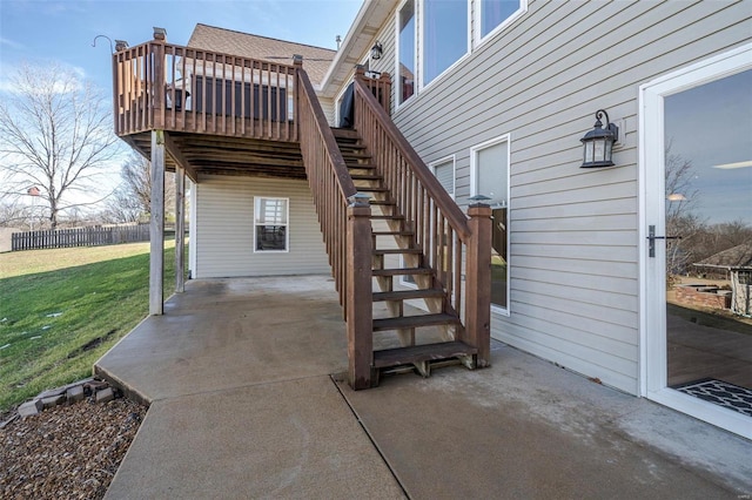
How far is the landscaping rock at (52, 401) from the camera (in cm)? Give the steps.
Endpoints: (38, 404), (66, 396)
True span ~ 20.7 cm
Apparent span = sqrt((66 - 38)**2 + (404 - 396)**2) = 29 px
Focal length ~ 380 px
Depth = focal length * true span / apparent span = 380 * 20.7 / 29 = 271.2 cm
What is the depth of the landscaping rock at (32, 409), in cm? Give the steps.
Endpoints: (17, 413), (43, 405)
True span ~ 18.9 cm
Apparent span = sqrt((43 - 17)**2 + (413 - 405)**2) = 27 px
Depth = focal length * true span / apparent span = 380 * 18.9 / 27 = 266.0 cm
